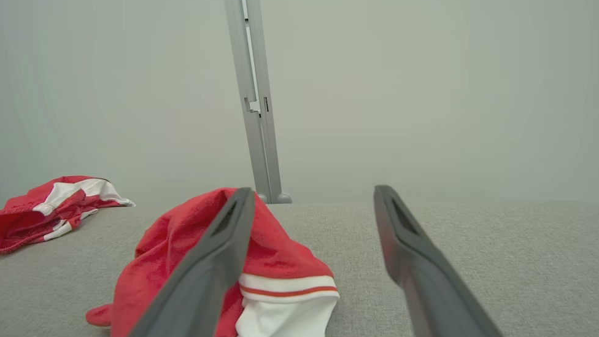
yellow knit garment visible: No
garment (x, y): (285, 251)
